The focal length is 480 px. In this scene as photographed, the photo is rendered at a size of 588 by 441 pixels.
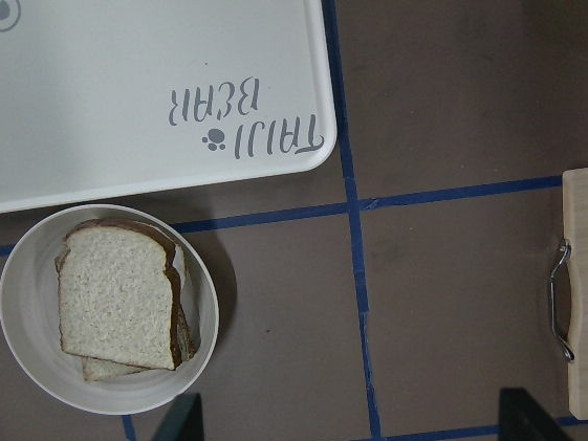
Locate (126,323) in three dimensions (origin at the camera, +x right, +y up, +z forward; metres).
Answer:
(-0.147, -0.090, 0.433)

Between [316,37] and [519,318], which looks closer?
[316,37]

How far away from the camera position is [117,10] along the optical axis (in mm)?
421

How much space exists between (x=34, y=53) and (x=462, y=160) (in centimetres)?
38.8

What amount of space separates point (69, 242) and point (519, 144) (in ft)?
1.30

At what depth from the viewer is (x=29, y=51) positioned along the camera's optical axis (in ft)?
1.42

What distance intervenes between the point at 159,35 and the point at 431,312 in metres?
0.35

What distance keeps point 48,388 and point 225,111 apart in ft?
1.00

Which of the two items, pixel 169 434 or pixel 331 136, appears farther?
pixel 331 136

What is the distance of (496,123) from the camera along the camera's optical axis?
1.378 ft

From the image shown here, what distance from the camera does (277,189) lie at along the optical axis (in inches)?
17.40

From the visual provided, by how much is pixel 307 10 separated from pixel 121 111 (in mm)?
185

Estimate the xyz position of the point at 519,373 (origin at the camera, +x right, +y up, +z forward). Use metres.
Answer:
(0.218, -0.148, 0.458)

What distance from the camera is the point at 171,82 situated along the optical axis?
42.9cm

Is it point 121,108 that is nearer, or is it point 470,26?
point 470,26

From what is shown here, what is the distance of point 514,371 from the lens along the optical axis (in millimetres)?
458

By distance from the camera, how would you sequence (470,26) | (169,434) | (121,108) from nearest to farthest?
(169,434) < (470,26) < (121,108)

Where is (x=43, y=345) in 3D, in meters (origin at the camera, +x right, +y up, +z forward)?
(-0.239, -0.119, 0.473)

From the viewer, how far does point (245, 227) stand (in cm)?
45.0

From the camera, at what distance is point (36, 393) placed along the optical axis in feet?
1.62

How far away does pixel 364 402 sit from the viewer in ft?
1.55

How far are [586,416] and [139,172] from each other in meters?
0.48

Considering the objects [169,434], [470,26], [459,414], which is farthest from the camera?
[459,414]
